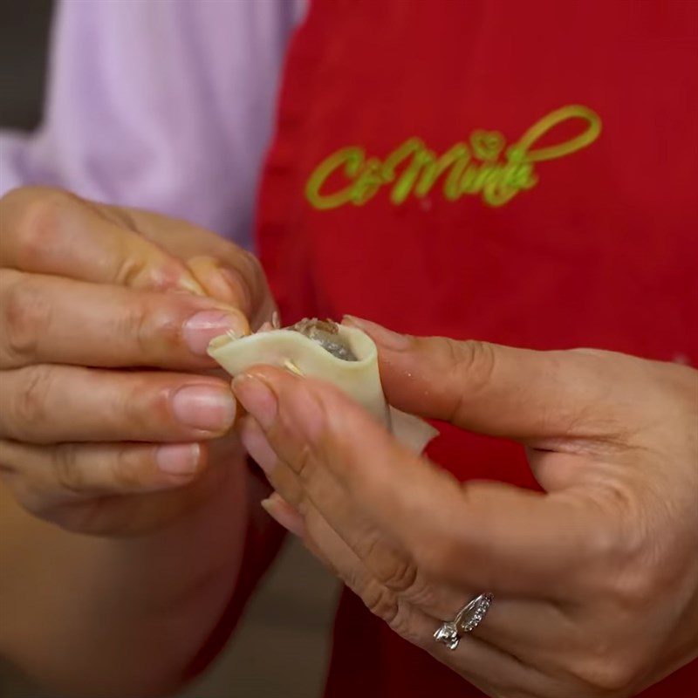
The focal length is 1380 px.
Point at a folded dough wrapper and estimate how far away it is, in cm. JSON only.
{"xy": [325, 370], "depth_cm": 31.6}
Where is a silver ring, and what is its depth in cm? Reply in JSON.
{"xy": [463, 621], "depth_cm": 30.9}
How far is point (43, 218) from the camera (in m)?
0.36
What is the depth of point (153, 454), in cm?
34.9
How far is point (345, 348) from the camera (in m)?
0.33
